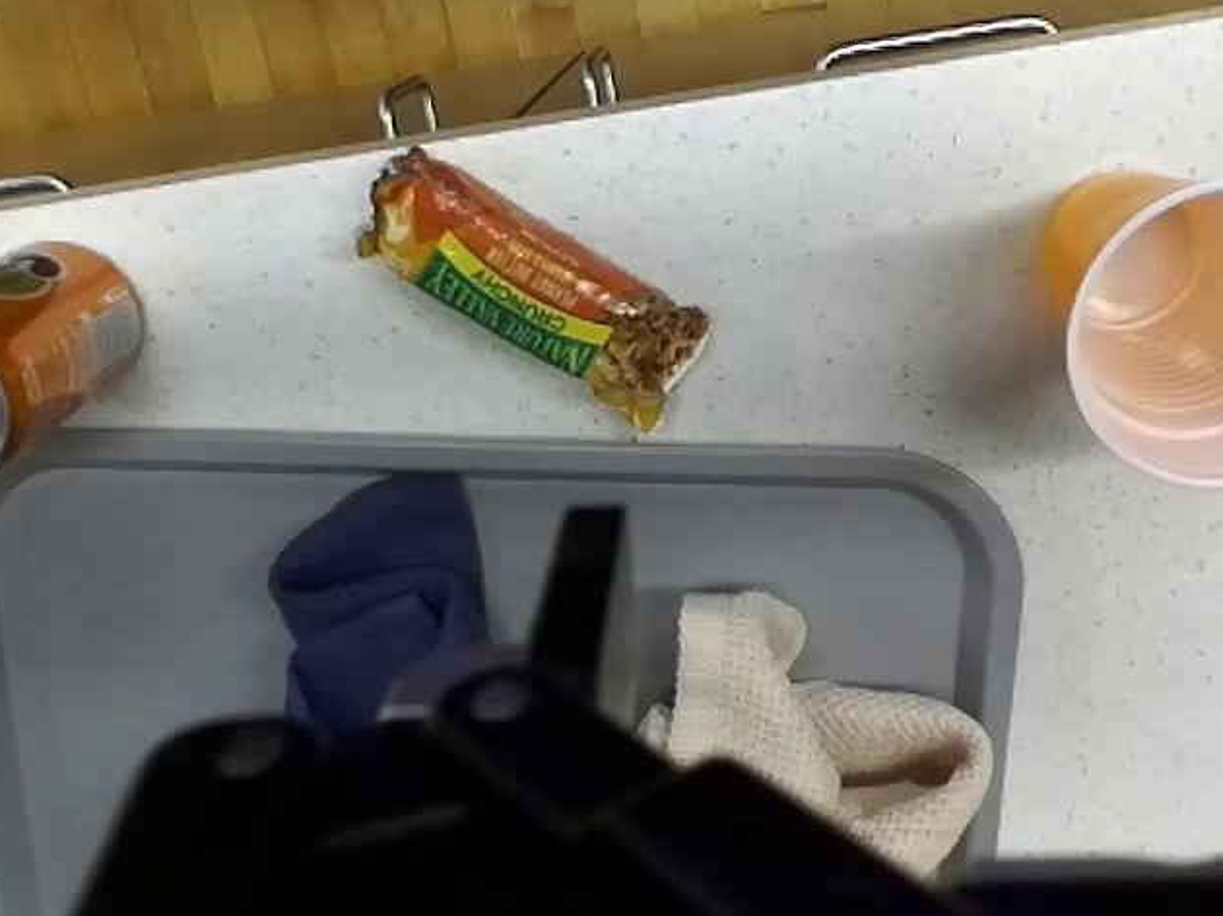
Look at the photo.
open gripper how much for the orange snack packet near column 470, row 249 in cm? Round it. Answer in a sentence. Edge to edge, the orange snack packet near column 470, row 249 spans 4 centimeters.
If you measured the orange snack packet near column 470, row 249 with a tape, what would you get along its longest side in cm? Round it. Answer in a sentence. The actual length of the orange snack packet near column 470, row 249 is close to 12 centimeters.
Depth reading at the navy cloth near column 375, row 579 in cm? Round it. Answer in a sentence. The navy cloth near column 375, row 579 sits 53 centimeters from the camera.
